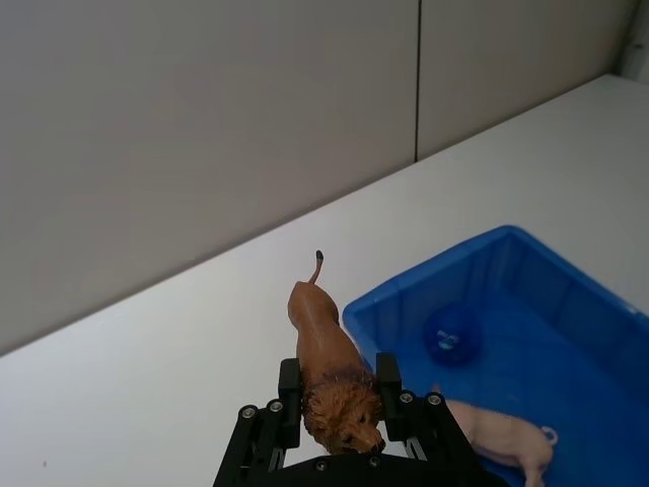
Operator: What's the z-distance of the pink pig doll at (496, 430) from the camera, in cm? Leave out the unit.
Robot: 26.3
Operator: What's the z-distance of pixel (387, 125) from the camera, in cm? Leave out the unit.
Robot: 50.1
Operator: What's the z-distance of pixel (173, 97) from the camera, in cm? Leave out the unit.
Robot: 35.5
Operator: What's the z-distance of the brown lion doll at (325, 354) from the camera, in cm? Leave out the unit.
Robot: 16.8
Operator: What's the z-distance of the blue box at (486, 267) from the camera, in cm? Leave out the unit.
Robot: 34.6
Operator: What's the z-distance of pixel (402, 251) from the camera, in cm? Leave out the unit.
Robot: 43.9
